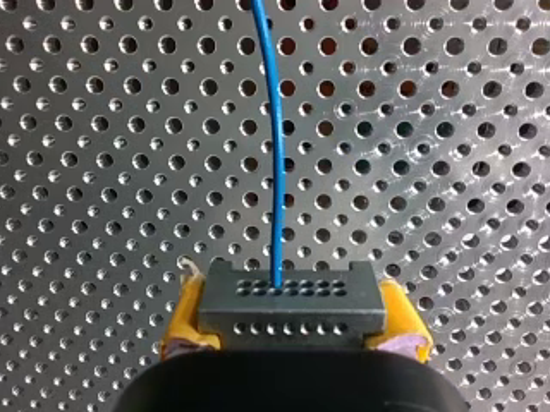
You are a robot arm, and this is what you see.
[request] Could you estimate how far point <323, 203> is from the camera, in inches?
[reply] 11 inches
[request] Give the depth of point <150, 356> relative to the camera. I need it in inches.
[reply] 13 inches
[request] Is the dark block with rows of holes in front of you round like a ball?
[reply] No, the dark block is roughly rectangular, not round like a ball.
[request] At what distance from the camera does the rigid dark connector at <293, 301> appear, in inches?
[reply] 4 inches
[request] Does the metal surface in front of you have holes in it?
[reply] Yes, the metal surface is covered in round holes.
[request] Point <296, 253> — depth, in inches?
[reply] 12 inches
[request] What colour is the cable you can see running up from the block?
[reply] Blue
